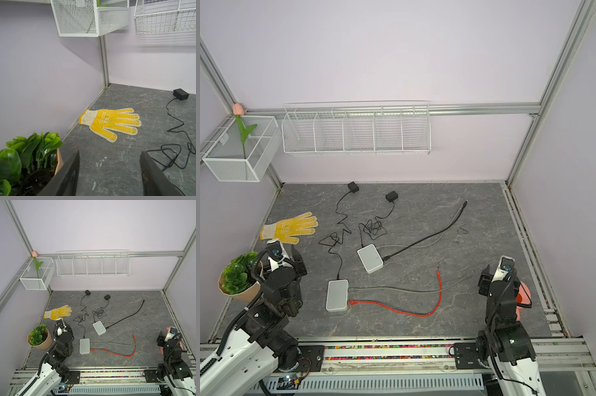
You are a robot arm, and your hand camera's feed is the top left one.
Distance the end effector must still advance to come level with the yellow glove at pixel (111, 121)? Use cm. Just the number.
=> 27.6
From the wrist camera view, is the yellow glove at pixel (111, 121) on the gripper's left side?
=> no
